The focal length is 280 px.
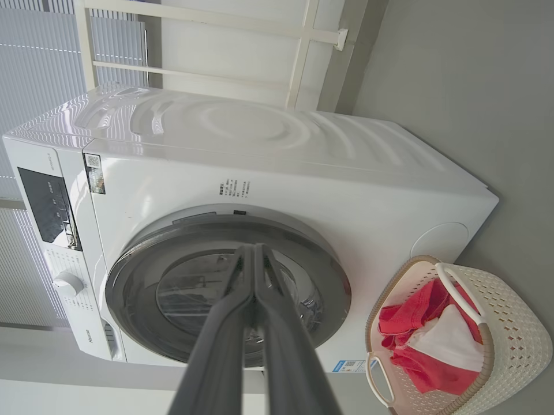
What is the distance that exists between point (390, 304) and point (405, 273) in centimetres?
8.4

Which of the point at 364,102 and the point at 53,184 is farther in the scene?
the point at 364,102

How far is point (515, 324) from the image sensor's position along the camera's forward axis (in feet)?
1.332

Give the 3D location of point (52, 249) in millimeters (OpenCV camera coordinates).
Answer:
(-397, 73, 454)

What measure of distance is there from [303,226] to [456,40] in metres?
0.635

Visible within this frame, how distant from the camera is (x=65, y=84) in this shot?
1.128m

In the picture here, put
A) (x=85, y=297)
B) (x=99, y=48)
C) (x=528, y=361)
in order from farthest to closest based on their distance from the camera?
(x=99, y=48)
(x=85, y=297)
(x=528, y=361)

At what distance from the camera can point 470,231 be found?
0.531 meters

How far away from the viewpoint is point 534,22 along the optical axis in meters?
0.546

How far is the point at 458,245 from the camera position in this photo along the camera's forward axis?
540mm

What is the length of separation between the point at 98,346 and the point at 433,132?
3.209ft

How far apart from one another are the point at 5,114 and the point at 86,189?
1223mm

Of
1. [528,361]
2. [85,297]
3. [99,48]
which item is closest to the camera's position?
[528,361]

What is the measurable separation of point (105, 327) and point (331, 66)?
1250 millimetres

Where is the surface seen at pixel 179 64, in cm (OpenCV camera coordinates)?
(-42.0, -61.3, 121.8)

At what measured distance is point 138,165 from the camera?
16.00 inches

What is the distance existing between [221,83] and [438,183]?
1035 mm

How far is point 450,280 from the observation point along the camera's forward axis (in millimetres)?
476

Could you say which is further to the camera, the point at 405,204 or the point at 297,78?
the point at 297,78

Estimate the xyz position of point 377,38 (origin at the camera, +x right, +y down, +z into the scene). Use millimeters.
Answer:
(365, -617, 1124)

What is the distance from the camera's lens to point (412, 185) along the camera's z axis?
50.2 cm

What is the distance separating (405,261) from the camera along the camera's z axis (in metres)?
0.545
